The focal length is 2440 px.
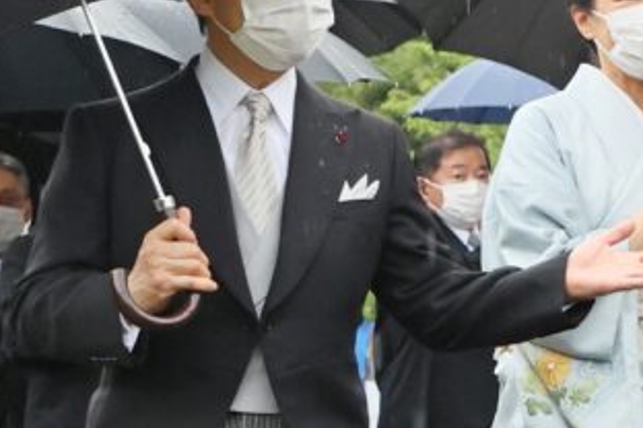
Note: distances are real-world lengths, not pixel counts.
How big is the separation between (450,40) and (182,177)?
5.89 metres

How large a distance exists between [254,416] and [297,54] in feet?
2.60

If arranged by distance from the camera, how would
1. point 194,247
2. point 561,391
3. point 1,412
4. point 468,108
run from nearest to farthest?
point 194,247 < point 561,391 < point 1,412 < point 468,108

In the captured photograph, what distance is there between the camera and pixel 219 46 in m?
5.29

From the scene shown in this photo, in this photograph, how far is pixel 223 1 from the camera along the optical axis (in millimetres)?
5234

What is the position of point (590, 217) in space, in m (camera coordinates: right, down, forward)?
(0.70, 0.01, 6.35)

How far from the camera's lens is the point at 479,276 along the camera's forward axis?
17.1 feet

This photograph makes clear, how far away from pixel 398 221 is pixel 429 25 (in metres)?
5.79

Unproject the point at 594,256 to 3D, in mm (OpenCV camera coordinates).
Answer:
(552, 86, 4927)

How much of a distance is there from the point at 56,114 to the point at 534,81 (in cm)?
273

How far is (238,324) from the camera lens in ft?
16.3

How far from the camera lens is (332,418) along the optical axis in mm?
5002

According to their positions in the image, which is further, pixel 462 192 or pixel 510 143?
pixel 462 192

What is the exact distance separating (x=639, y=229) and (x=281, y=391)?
1.21 m

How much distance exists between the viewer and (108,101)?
17.4ft

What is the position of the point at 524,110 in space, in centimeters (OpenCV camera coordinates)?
(54, -28, 646)

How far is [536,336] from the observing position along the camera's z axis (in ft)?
16.6

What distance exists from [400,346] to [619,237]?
4.94 meters

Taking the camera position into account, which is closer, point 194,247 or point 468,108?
point 194,247

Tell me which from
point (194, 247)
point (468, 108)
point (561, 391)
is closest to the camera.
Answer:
point (194, 247)

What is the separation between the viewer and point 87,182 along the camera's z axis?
201 inches

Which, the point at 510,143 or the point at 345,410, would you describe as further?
the point at 510,143

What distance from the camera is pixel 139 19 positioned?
9.99 metres
